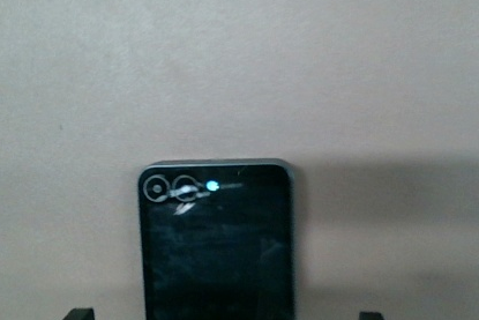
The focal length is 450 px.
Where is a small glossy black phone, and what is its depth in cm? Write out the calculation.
Pixel: (215, 216)
Endpoints: (142, 249), (293, 246)
Apparent span = sqrt((293 - 142)^2 + (249 - 246)^2) = 151 px
Actual span: about 6.9 cm
Depth = focal length * actual span / apparent span = 450 * 6.9 / 151 = 20.6 cm
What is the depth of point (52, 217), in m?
0.22
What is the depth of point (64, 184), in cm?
21.9
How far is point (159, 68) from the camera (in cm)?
20.9
